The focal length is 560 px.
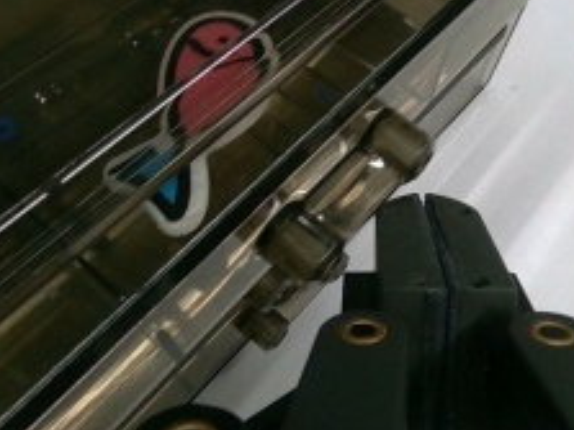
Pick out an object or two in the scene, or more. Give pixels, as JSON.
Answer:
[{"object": "small clear latch", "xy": [343, 199]}]

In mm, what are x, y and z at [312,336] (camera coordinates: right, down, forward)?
(8, 37, 170)

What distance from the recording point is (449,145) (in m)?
0.201

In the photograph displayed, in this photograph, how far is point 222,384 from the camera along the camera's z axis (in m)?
0.164

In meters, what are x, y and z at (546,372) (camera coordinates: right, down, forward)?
(0.030, 0.018, 0.061)

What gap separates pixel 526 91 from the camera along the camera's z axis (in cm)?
21.2

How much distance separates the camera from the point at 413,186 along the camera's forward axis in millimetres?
193

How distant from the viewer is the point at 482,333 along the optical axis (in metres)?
0.076

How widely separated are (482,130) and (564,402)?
0.164 metres

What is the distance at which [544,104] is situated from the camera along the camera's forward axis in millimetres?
210

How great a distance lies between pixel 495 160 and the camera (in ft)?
0.650

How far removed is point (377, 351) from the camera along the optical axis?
66 mm
